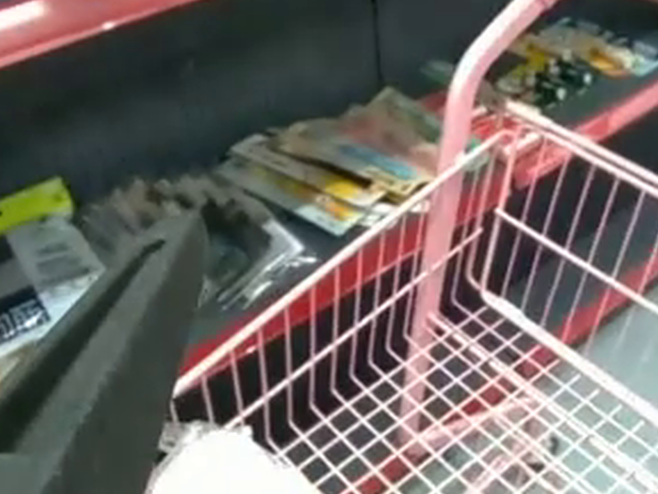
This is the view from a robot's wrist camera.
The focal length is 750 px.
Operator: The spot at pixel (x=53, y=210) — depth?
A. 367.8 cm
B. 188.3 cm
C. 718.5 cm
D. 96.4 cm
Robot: D
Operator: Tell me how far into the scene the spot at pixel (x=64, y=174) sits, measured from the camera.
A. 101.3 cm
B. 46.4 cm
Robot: A
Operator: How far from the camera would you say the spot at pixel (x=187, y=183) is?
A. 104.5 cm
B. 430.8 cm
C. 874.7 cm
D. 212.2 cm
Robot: A
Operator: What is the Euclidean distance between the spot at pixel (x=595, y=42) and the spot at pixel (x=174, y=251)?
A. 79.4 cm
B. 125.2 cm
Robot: B
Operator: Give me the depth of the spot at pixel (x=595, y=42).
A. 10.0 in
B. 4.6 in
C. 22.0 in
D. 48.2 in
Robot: D
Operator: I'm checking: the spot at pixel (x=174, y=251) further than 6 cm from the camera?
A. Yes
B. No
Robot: A
